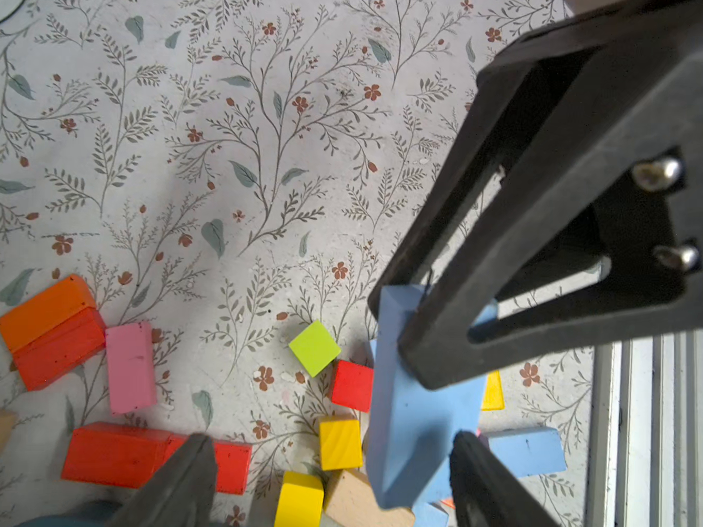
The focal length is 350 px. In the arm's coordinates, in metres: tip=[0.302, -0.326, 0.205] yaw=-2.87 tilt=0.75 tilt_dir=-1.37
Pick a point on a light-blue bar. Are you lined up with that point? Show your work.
Light-blue bar: pixel (412, 419)
Going straight down, the gripper lands at: (323, 390)
Gap right in the picture ~ 0.019 m
Gap up in the picture ~ 0.007 m (as if seen from straight overhead; perspective puts the point's pixel below the landing spot)
Picture right, in the arm's axes = (cos(yaw), sin(yaw)) = (cos(-2.87), sin(-2.87)) = (-0.963, -0.268)
Picture up, in the arm's axes = (-sin(yaw), cos(yaw)) = (0.268, -0.963)
Move = gap right * picture right + gap up * picture up = 0.019 * (-0.963, -0.268) + 0.007 * (0.268, -0.963) = (-0.016, -0.012) m
New position = tip + move = (0.302, -0.326) + (-0.016, -0.012) = (0.286, -0.338) m
Length of the move = sqrt((-0.016)**2 + (-0.012)**2) = 0.02000 m
Lined up (within 0.02 m)? 0.02000 >= 0.02, so no
